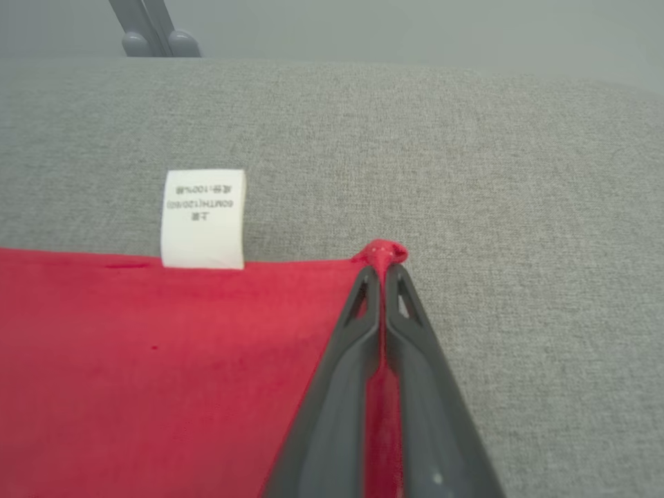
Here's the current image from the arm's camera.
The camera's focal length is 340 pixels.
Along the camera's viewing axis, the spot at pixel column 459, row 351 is 12.0 centimeters out.
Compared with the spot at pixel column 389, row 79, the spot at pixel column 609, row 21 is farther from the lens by 21.5 centimeters.
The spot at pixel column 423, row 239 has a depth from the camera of 14.6 centimeters.
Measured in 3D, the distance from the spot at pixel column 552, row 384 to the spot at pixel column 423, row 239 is 7.3 centimeters.
